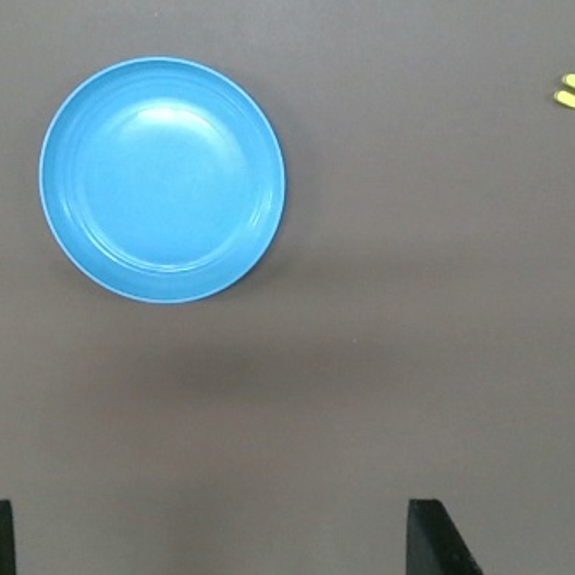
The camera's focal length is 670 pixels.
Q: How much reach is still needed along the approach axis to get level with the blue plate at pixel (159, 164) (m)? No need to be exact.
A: 0.39 meters
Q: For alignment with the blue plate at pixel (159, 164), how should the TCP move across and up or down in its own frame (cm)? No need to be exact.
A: Left: 7 centimeters and up: 11 centimeters
